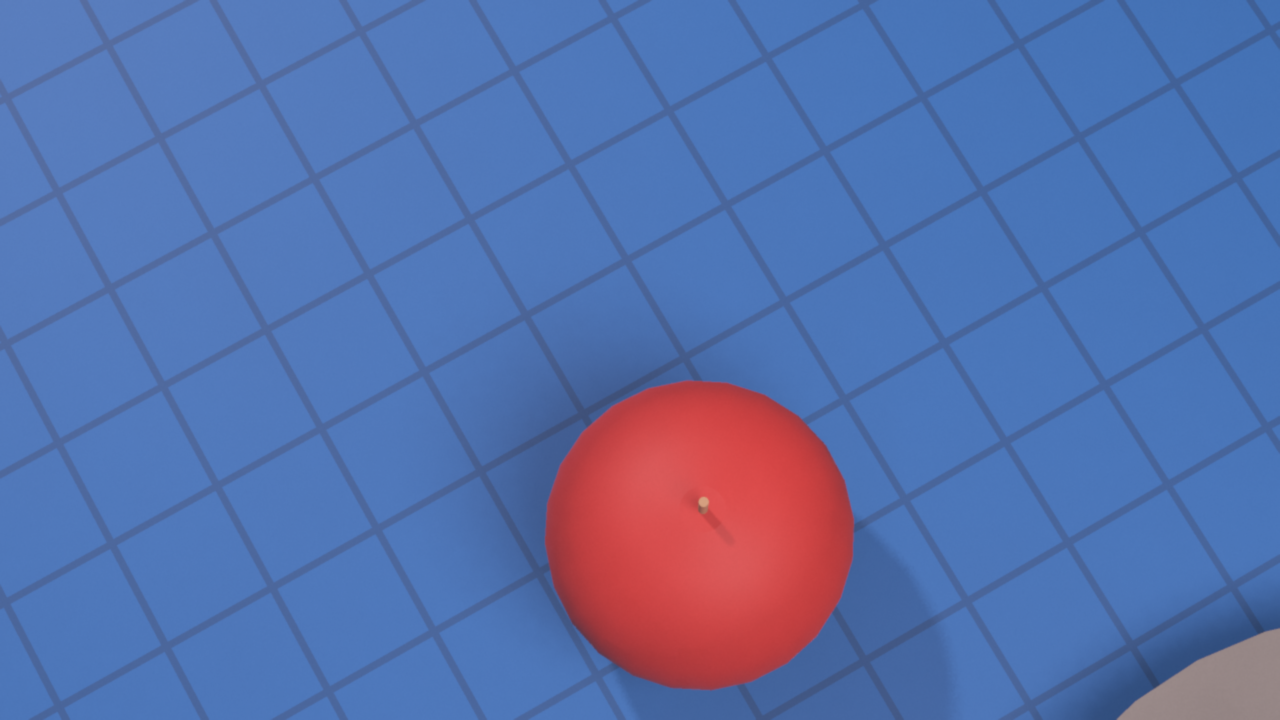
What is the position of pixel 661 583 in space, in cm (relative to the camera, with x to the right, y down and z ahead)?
(0.5, 5.6, 63.0)

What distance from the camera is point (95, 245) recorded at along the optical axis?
72.5 cm

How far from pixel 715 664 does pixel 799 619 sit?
24 mm

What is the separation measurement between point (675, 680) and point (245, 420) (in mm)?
152

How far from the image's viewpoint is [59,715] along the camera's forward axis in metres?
0.693

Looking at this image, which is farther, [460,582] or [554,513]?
[460,582]

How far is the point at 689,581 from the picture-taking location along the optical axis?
24.75 inches

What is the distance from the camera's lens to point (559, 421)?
713mm

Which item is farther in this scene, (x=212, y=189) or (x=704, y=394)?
(x=212, y=189)

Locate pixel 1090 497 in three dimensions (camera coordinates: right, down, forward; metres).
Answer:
(0.127, 0.039, 0.708)

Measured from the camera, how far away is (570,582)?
647mm

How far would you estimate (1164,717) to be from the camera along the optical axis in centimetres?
67.1

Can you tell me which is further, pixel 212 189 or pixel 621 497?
pixel 212 189

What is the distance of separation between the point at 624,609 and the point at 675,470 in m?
0.038

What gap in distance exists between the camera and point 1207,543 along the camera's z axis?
705 millimetres

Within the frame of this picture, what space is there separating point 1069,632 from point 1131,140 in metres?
0.146

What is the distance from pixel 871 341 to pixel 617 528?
0.397 ft

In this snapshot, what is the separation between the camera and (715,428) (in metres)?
0.640

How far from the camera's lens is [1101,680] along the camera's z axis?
0.696 metres

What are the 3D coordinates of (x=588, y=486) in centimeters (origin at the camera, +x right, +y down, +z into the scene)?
(-1.3, 3.2, 64.3)

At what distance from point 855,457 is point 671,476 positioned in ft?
0.307
